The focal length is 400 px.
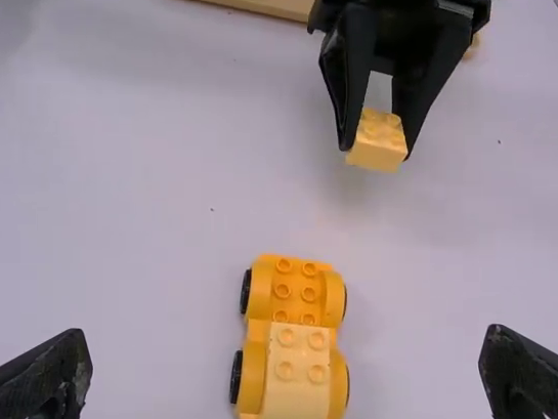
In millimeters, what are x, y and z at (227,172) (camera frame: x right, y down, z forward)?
(-38, -28, 301)

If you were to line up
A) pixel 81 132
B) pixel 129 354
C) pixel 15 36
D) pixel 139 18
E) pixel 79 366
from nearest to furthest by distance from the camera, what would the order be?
pixel 79 366
pixel 129 354
pixel 81 132
pixel 15 36
pixel 139 18

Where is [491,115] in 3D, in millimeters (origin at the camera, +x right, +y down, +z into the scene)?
(217, -96, 402)

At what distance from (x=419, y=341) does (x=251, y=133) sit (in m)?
0.197

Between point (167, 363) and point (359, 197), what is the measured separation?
7.07 inches

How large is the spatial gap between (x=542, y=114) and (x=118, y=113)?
421 mm

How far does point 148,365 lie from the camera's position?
8.71 inches

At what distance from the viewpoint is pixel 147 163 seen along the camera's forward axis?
0.957 feet

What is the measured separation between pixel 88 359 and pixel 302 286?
15.5 cm

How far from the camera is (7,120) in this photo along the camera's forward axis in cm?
28.9

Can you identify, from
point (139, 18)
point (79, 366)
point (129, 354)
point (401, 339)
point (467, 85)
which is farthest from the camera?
point (467, 85)

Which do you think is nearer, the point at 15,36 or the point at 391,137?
the point at 391,137

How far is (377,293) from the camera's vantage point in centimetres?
27.0

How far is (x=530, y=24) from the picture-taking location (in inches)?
20.67

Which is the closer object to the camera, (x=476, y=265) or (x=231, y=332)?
(x=231, y=332)

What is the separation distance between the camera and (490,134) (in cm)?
38.4

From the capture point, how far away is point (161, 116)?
1.044 feet

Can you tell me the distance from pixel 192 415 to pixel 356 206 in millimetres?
179

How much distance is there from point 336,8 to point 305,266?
163mm

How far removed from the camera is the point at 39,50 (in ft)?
1.089

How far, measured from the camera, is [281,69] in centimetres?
37.7

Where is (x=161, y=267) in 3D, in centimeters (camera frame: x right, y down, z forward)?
(-7.3, 3.6, 25.2)

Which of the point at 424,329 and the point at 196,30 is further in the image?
the point at 196,30
